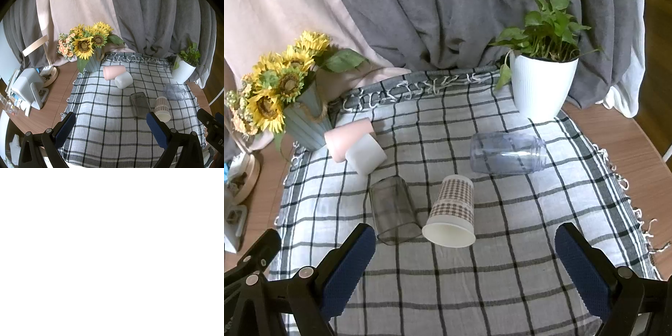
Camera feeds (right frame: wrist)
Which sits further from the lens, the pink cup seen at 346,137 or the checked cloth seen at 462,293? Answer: pink cup
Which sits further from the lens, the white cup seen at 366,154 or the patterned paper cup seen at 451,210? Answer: white cup
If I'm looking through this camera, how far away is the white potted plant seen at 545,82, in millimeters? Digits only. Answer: 383
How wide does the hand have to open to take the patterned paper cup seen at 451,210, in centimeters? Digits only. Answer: 6.0
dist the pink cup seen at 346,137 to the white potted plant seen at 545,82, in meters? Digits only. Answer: 0.409
